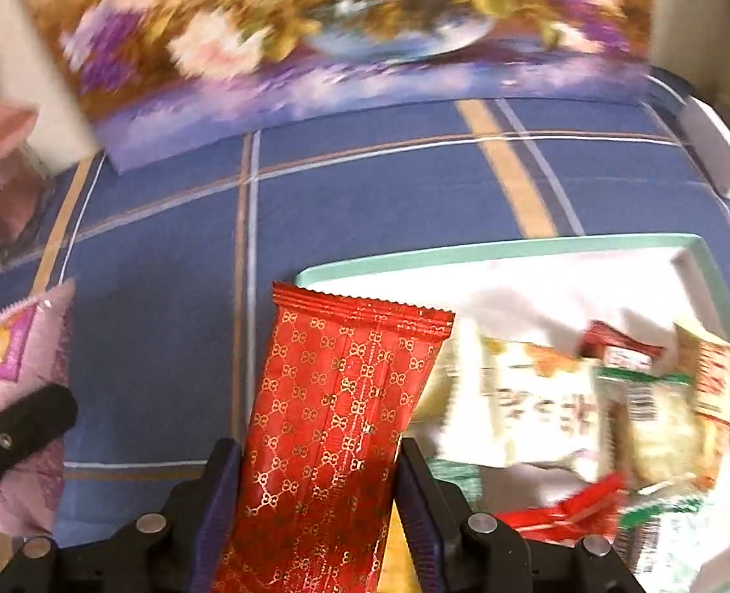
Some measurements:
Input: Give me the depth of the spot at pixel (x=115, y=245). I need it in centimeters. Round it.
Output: I'd say 30 centimeters.
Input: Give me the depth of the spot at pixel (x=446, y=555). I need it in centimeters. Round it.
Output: I'd say 6 centimeters.
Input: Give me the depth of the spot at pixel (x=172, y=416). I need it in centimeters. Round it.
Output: I'd say 22 centimeters.
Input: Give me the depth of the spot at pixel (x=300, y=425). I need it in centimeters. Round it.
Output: I'd say 11 centimeters.
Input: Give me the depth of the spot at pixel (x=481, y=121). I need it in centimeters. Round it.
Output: I'd say 33 centimeters.
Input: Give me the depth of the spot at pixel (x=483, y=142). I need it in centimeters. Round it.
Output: I'd say 31 centimeters.
